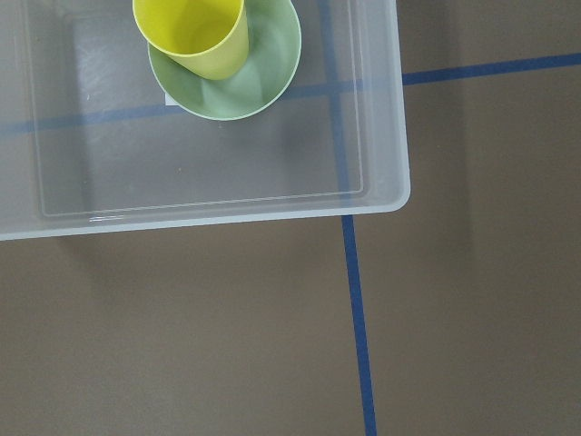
Query: How far would I have to move to get from the teal-green bowl near <264, 73> to the yellow cup near <192, 32> in a straight line (meters)? Just the number.
Result: 0.069
Query: I need to know if the spot at pixel <477, 337> is closer than 0.2 m to the camera. Reply YES or NO.
Result: NO.
Query: camera to the teal-green bowl near <264, 73> distance pls
Give it in meters. Just the number.
Result: 0.369
Query: Give me the range from the camera to the spot at pixel <539, 232>. Give it in meters. Just the number.
Result: 0.366
